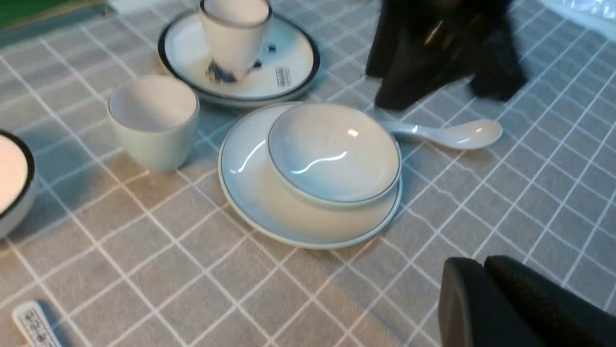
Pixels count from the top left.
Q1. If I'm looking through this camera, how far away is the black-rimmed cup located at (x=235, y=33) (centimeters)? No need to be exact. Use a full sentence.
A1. Relative to the camera, the black-rimmed cup located at (x=235, y=33) sits at a depth of 44 cm.

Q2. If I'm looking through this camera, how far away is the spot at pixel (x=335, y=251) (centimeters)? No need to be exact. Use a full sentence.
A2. Relative to the camera, the spot at pixel (x=335, y=251) sits at a depth of 40 cm.

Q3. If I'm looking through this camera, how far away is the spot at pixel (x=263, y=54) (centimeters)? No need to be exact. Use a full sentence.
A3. Relative to the camera, the spot at pixel (x=263, y=54) sits at a depth of 55 cm.

